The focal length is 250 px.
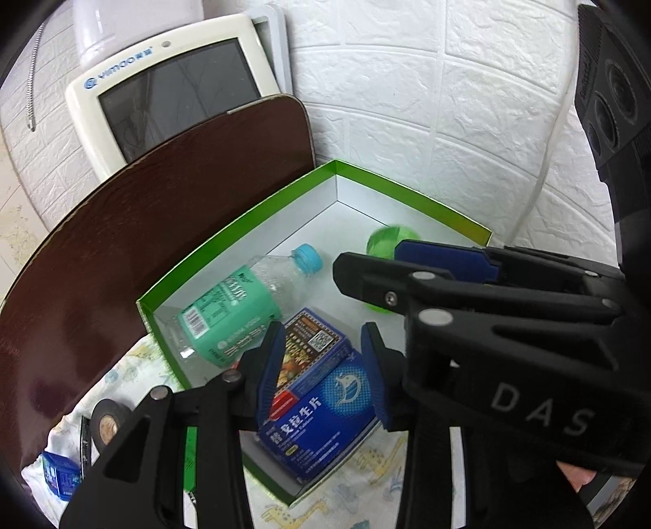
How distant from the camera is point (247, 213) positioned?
0.232 metres

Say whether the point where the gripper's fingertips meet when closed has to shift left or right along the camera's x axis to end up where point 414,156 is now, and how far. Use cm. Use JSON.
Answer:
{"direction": "right", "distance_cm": 7.4}

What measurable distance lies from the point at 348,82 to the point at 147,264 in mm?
246

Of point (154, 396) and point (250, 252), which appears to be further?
point (250, 252)

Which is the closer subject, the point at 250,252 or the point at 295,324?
the point at 295,324

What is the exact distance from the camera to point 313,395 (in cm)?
17.2

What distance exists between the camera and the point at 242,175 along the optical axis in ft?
0.722

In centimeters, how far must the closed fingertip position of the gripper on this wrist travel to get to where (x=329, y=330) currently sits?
6.7

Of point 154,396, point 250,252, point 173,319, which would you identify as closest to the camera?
point 154,396

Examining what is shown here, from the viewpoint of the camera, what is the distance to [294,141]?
0.242 meters

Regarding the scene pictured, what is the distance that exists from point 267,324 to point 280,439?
0.095 meters

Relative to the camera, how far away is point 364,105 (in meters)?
0.185

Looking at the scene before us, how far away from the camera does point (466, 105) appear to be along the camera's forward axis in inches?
5.03

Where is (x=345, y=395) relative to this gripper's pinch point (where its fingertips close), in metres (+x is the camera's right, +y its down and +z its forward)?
(0.013, 0.062, 0.040)

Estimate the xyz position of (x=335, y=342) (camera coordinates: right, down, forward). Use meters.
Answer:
(0.006, 0.057, 0.187)

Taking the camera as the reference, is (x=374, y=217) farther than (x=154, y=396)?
Yes

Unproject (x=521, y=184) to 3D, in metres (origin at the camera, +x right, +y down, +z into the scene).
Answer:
(0.142, -0.061, 0.135)

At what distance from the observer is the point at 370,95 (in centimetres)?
17.4

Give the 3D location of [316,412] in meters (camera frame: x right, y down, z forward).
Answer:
(-0.008, 0.108, 0.164)

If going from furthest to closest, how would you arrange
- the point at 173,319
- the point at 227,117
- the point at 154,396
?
1. the point at 173,319
2. the point at 227,117
3. the point at 154,396

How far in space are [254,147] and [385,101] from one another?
127 mm

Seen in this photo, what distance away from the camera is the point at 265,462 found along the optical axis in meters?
0.134

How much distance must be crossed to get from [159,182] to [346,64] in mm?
188

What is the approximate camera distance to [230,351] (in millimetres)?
182

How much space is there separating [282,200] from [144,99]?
18.6 cm

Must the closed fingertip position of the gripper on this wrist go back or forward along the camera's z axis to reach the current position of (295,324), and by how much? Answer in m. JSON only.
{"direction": "forward", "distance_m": 0.078}

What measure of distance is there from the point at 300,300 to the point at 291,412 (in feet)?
0.349
